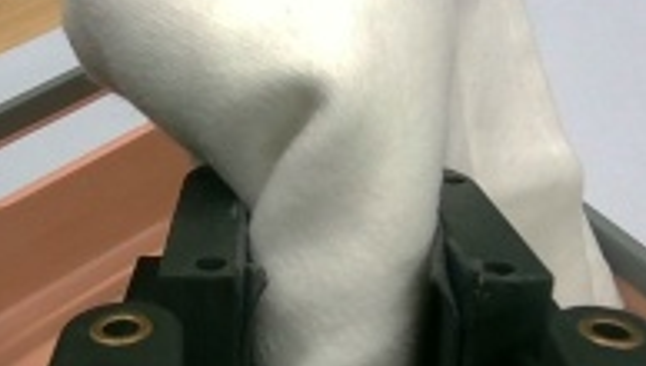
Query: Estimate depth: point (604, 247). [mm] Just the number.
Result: 199
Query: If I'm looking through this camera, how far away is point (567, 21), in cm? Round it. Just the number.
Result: 41
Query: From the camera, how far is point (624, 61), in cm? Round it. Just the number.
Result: 38
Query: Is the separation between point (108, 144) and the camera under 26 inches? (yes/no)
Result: yes
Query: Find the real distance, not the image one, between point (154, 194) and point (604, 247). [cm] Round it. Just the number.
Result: 18
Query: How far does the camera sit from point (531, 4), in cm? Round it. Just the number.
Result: 42
